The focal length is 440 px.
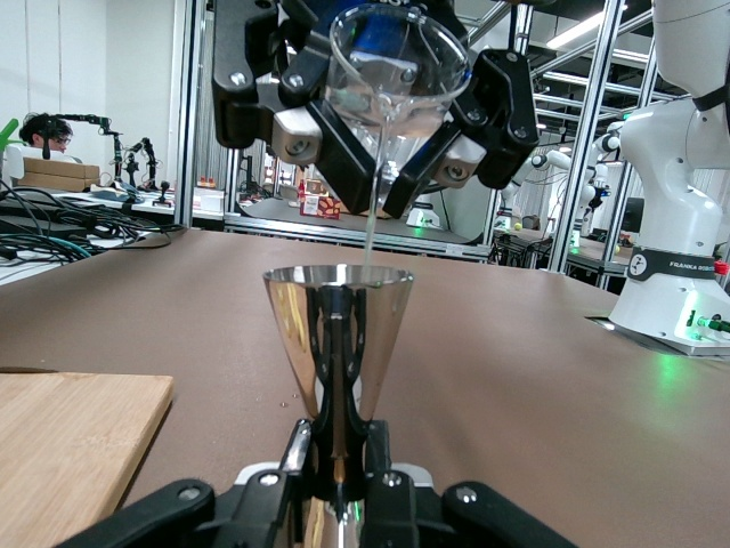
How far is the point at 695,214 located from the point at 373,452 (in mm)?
779

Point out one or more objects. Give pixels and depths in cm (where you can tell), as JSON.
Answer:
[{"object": "jigger", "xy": [338, 343], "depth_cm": 12.1}, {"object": "stream", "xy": [371, 234]}]

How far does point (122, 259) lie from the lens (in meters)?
0.814

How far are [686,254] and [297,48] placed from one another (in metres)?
0.732

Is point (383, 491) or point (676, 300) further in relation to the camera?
point (676, 300)

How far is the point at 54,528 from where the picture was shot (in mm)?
197

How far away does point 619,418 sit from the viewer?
0.427 meters

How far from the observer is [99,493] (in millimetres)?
220

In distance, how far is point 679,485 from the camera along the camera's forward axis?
32.8 centimetres

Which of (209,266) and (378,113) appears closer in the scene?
(378,113)

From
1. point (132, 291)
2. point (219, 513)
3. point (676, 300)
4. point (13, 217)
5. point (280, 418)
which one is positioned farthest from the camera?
point (13, 217)

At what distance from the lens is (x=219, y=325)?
20.99 inches

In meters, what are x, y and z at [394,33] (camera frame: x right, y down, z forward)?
(0.011, -0.105, 0.188)

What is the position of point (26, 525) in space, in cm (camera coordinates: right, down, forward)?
(-15.3, 11.0, 19.7)

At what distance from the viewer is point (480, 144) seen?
0.738 ft

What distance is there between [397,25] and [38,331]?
46.1 centimetres

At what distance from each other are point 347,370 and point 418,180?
109 millimetres

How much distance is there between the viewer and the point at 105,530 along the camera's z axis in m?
0.096
